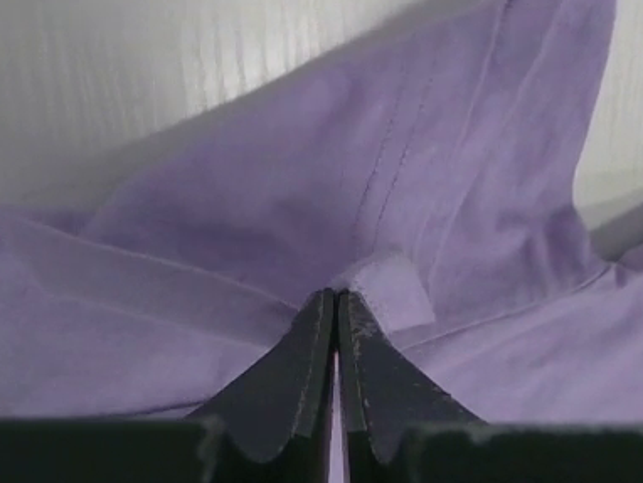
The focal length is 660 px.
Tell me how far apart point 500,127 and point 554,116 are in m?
0.019

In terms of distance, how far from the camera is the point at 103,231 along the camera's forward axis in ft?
0.572

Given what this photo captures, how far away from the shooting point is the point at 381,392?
88mm

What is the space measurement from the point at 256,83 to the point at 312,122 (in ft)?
0.060

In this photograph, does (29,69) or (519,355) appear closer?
(29,69)

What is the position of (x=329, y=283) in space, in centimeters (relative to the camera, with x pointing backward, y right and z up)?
(-19.9, 0.2, -1.3)

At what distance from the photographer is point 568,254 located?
0.722ft

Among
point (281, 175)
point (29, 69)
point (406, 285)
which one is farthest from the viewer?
point (406, 285)

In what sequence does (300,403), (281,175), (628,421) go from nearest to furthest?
(300,403)
(281,175)
(628,421)

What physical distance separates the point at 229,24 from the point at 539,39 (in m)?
0.090

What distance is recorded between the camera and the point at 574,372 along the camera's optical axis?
24.9 cm

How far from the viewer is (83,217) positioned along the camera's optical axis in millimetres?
173

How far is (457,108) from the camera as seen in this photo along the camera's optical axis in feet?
0.626

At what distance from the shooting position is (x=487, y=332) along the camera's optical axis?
0.725 feet

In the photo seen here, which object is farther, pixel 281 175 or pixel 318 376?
pixel 281 175

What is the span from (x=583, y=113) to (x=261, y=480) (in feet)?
0.627

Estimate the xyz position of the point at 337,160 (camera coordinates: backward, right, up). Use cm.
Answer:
(-18.7, 0.4, 2.3)

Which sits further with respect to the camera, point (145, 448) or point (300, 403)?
point (300, 403)

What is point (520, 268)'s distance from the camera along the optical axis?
0.722ft

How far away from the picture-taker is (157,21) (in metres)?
0.163

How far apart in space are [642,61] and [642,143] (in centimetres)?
2.9

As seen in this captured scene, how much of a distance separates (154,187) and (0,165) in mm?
37

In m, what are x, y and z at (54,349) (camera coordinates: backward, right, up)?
(-0.181, -0.072, -0.029)
